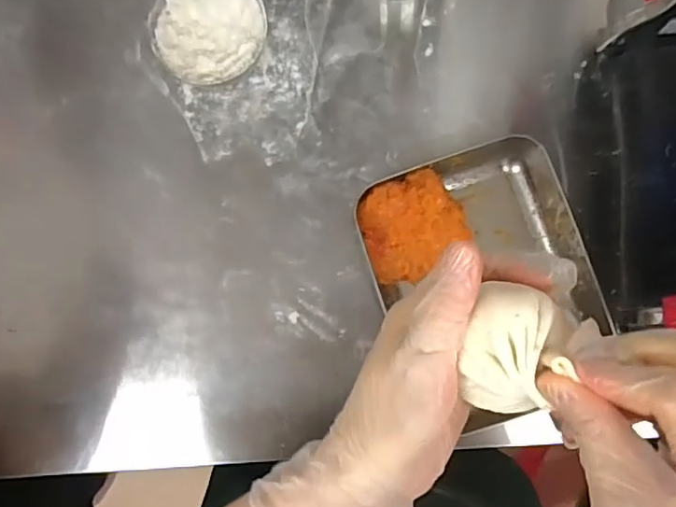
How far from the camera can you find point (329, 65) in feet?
1.96

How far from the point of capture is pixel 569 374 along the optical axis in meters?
0.23

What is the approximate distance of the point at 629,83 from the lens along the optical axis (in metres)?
0.74

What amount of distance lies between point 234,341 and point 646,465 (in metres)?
0.43

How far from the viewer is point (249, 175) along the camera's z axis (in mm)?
589

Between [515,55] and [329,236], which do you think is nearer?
[329,236]

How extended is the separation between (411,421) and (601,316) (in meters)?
0.36

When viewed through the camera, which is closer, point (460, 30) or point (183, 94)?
point (183, 94)

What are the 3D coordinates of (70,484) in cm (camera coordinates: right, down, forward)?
(-41.4, 35.7, 85.6)

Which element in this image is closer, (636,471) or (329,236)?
(636,471)

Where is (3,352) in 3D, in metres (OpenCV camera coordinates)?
(-0.358, 0.107, 0.601)

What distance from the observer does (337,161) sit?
590 mm

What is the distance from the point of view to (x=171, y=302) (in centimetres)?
57.7

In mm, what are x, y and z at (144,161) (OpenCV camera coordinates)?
(-199, -94, 588)

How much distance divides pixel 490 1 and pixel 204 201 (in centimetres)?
60.3

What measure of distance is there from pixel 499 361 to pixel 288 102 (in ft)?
1.41

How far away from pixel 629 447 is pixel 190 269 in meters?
0.46

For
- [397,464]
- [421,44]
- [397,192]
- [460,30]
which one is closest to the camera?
[397,464]

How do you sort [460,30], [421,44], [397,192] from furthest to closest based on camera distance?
1. [460,30]
2. [421,44]
3. [397,192]

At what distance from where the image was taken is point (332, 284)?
1.871ft

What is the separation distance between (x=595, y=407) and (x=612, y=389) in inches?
0.46

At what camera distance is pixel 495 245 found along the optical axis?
1.940ft

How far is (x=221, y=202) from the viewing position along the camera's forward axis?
585 millimetres
